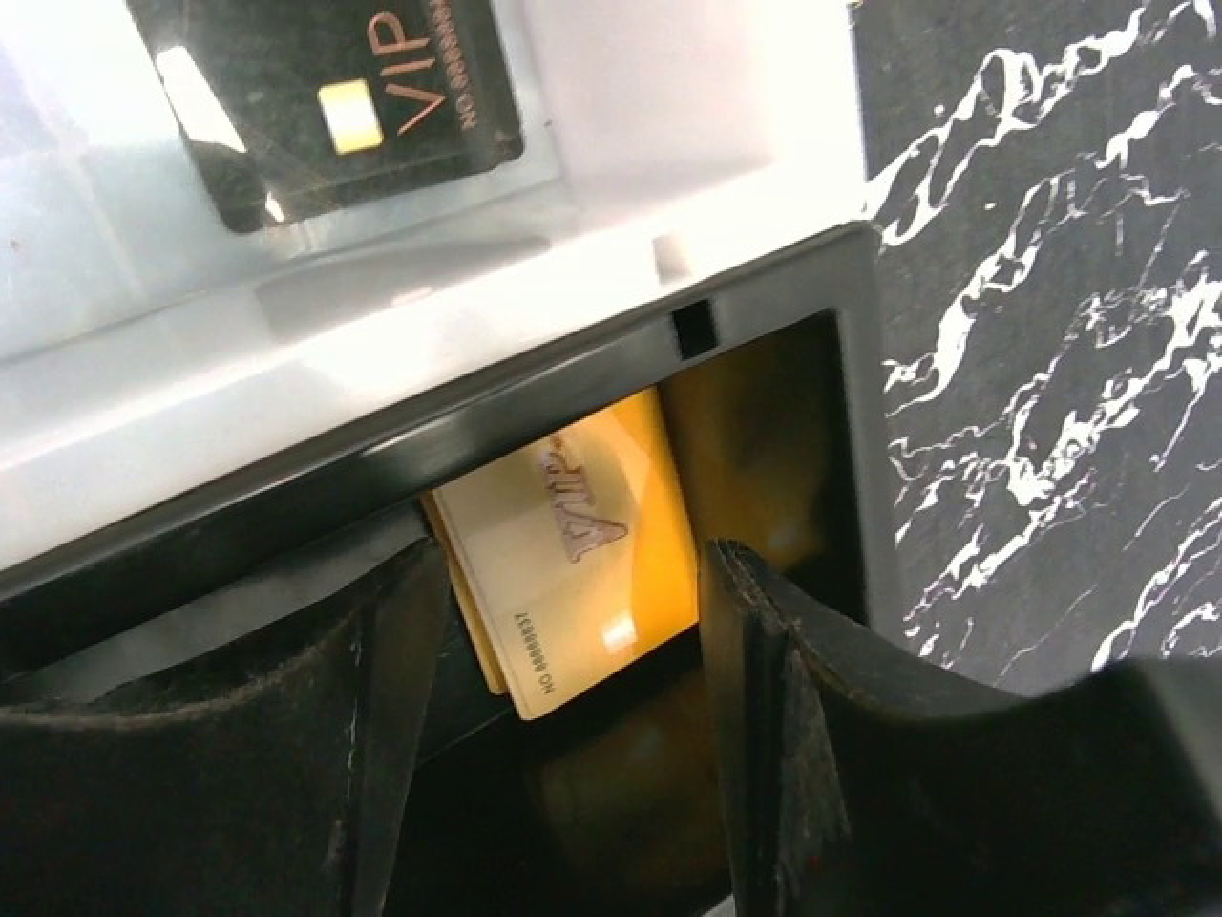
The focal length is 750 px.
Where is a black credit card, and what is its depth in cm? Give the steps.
Location: (316, 106)
Opposite edges: (179, 119), (497, 39)
Apparent size = sqrt((497 - 179)**2 + (119 - 39)**2) = 328 px
Actual size ~ 5.9 cm
Depth = focal length * actual size / apparent size = 750 * 5.9 / 328 = 13.5 cm
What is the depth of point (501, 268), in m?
0.089
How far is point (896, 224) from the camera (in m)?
0.221
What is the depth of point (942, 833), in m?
0.056
